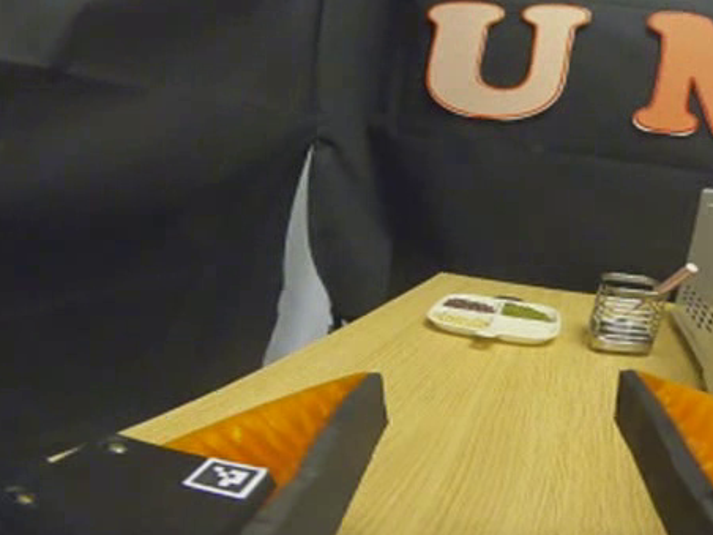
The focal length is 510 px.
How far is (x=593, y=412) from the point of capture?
1.245 feet

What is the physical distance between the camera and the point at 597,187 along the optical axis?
2.740 feet

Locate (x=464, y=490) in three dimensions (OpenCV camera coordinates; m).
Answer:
(0.055, 0.156, 0.278)

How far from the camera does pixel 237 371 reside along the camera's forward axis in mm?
1032

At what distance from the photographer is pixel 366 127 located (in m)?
1.060

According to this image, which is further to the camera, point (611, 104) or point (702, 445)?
point (611, 104)

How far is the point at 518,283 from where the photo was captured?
38.63 inches

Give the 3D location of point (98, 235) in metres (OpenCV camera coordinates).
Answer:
(-0.389, -0.034, 0.686)

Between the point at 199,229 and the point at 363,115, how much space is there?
45.8 cm

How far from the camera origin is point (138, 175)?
709 millimetres

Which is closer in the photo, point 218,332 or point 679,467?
point 679,467

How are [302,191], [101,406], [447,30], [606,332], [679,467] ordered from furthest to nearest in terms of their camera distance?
1. [302,191]
2. [447,30]
3. [101,406]
4. [606,332]
5. [679,467]

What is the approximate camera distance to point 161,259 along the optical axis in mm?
805

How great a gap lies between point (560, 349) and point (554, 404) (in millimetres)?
162

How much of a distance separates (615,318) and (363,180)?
0.686 m

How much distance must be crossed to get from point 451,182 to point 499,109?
0.189 meters

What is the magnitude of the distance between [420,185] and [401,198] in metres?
0.065

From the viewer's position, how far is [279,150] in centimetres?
97.3

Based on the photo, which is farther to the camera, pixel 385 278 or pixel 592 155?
pixel 385 278

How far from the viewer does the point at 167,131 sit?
2.420 feet

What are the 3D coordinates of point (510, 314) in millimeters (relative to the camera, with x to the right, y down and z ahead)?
(196, 74, 633)

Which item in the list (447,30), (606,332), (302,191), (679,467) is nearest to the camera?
(679,467)

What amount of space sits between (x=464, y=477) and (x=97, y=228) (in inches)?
24.47
